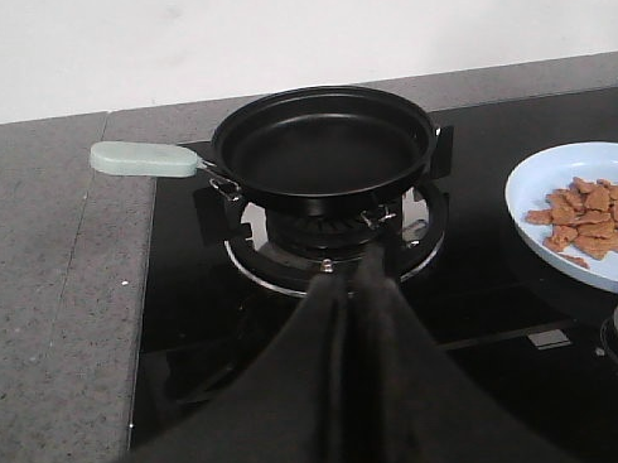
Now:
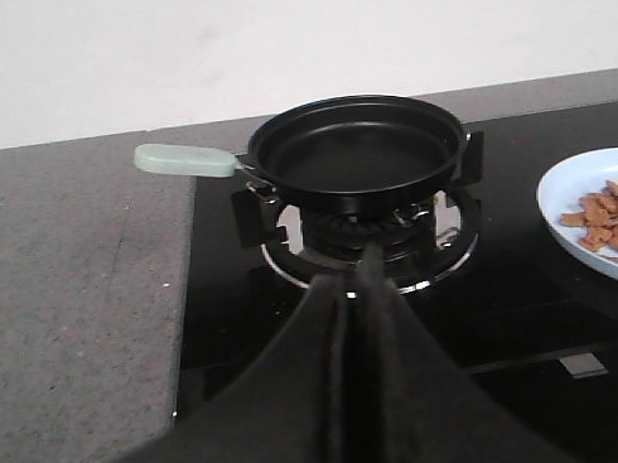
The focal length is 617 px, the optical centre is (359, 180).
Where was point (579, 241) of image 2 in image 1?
[545, 240]
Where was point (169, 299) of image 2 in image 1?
[128, 298]
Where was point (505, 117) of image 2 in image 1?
[475, 106]
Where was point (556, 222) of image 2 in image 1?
[523, 220]
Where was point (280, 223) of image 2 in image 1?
[244, 220]
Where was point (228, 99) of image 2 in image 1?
[192, 80]
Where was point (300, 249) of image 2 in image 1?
[265, 246]
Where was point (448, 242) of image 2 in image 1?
[415, 239]
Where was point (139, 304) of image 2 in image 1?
[96, 304]
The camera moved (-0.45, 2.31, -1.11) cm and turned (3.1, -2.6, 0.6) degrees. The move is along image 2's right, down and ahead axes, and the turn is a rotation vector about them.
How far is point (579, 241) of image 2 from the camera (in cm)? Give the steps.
Same point in image 1: (545, 240)
Lens distortion: small
With the camera's turn undone = (545, 240) rotated by (-3.1, 2.6, -0.6) degrees = (578, 273)
Shift in y = 273 − 241 = 32 px
Pixels from centre = 273 − 180 = 93 px
Depth = (focal length × move down − pixels from centre × move ahead) / shift = (617 × 2.31 − 93 × (-1.11)) / 32 = (1425.27 − (-103.23)) / 32 = 1528.5 / 32 = 47.8 cm
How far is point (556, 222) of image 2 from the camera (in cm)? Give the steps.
Same point in image 1: (523, 220)
Lens distortion: small
With the camera's turn undone = (523, 220) rotated by (-3.1, 2.6, -0.6) degrees = (555, 253)
Shift in y = 253 − 222 = 31 px
Pixels from centre = 253 − 180 = 73 px
Depth = (focal length × move down − pixels from centre × move ahead) / shift = (617 × 2.31 − 73 × (-1.11)) / 31 = (1425.27 − (-81.03)) / 31 = 1506.3 / 31 = 48.6 cm
